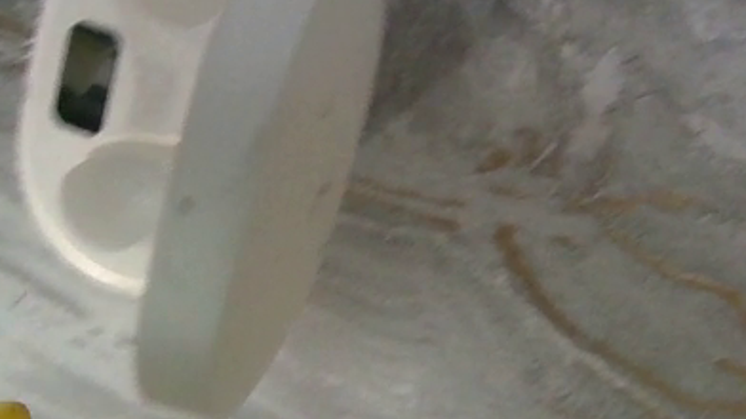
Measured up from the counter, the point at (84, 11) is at 1.9 cm.
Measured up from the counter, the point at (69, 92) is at 1.8 cm.
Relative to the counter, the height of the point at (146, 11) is 1.8 cm.
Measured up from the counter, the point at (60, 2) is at 1.9 cm.
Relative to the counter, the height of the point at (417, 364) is 0.0 cm.
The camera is 11.6 cm above the counter.
